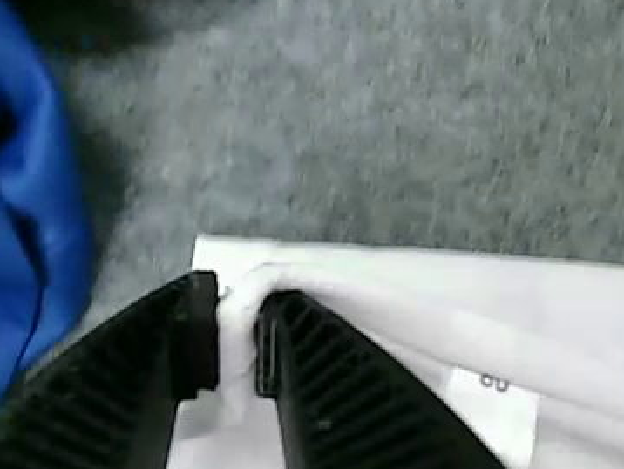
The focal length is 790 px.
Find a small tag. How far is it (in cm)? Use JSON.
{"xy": [495, 408], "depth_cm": 14.3}
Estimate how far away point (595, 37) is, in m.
0.185
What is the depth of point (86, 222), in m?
0.170
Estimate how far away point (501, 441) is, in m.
0.143
